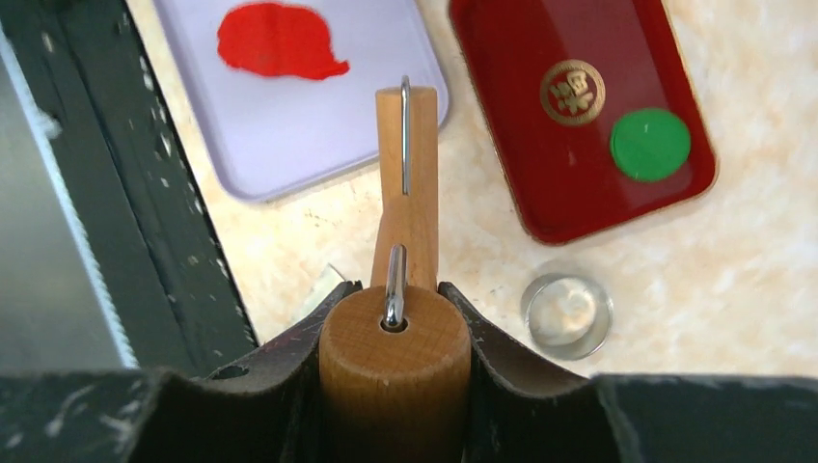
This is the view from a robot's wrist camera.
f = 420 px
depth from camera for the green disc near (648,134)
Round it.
35 centimeters

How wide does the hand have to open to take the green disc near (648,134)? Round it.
7 centimeters

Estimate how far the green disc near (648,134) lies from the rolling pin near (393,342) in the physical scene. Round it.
36 centimeters

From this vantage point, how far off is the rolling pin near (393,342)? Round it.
7 centimeters

